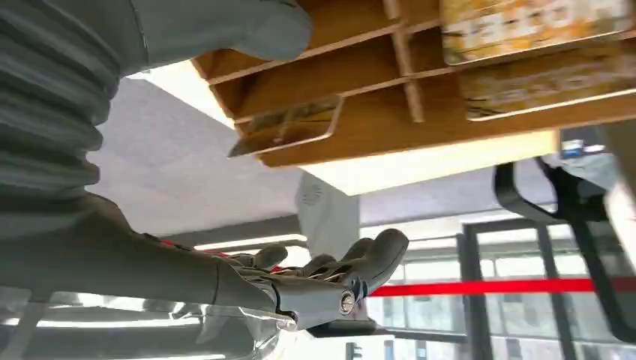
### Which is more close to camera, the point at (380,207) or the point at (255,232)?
point at (380,207)

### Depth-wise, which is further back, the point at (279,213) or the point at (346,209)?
point at (279,213)

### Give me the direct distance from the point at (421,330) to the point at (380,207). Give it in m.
1.37

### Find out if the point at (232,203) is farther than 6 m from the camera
no

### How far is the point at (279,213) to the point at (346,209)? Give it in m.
2.01

